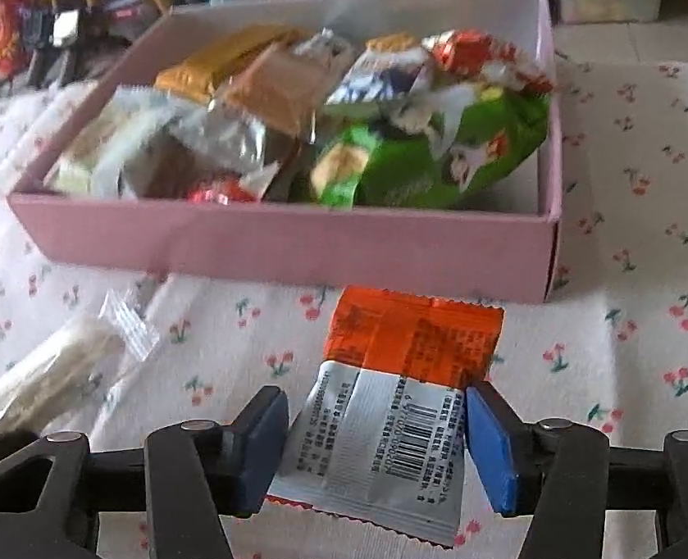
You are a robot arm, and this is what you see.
1. If you stretched a string from the pink box at (286, 247) straight to the white roll at (65, 370), how long would it be? A rough figure will do.
Roughly 0.10 m.
2. How do the white roll at (65, 370) and the pink box at (286, 247) compare, which is closer to the camera?
The white roll is nearer.
3. Tell me which of the point at (336, 294) and the point at (83, 115) is more distant from the lens.
The point at (83, 115) is farther.
